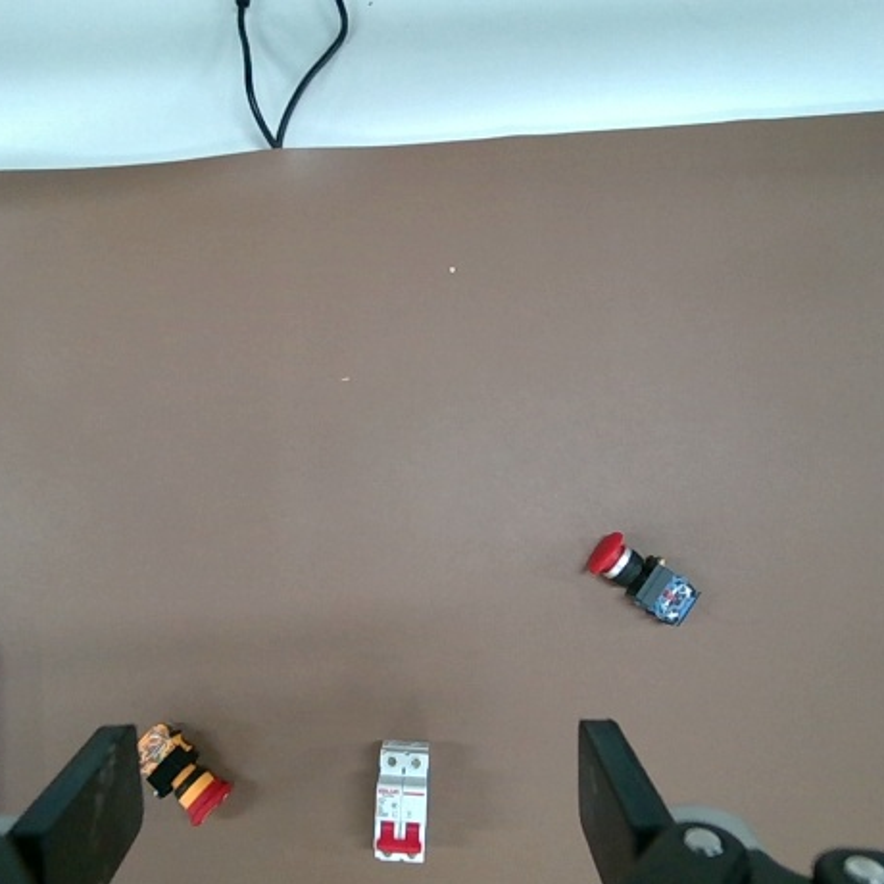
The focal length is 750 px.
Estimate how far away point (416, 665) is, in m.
0.59
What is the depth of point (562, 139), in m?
0.63
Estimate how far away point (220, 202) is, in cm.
63.5
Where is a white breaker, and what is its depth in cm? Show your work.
Pixel: (406, 758)
Edge pixels: (378, 799), (426, 802)
Span in pixels = sqrt((426 - 378)^2 + (802 - 799)^2) = 48 px
True span ≈ 3.3 cm
Depth = focal length * true span / span in pixels = 750 * 3.3 / 48 = 51.6 cm
